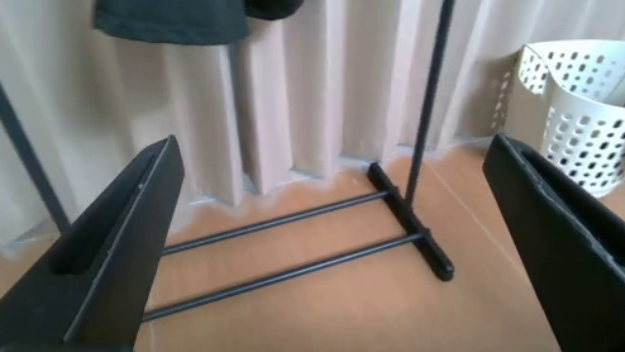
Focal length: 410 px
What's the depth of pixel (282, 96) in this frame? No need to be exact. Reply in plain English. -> The image puts pixel (282, 96) at a depth of 1.04 meters.
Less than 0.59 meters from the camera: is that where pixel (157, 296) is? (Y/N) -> N.
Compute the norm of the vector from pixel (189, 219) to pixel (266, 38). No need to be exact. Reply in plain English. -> The estimated distance from pixel (266, 38) to pixel (189, 219) is 0.53 meters.
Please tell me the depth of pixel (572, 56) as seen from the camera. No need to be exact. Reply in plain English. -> The image puts pixel (572, 56) at a depth of 1.23 meters.
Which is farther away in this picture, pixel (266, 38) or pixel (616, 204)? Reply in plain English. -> When pixel (266, 38) and pixel (616, 204) are compared by camera distance, the farther is pixel (616, 204).
